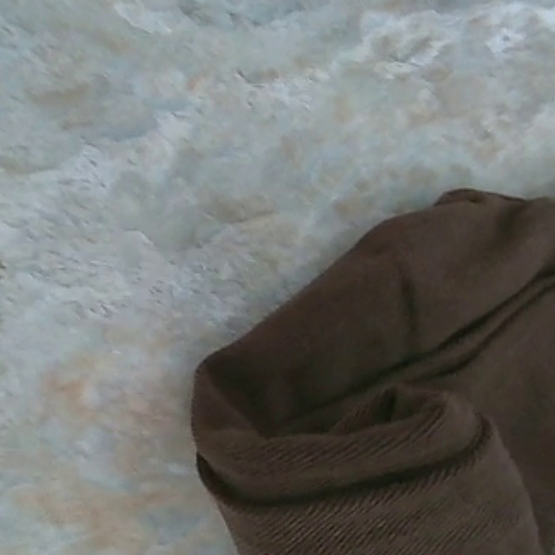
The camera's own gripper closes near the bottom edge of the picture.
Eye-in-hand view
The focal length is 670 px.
**Question:** my fingertips and the brown cloth seen at (x=502, y=352): how far apart in centimeters? Format: JSON
**Answer:** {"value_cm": 15.8}

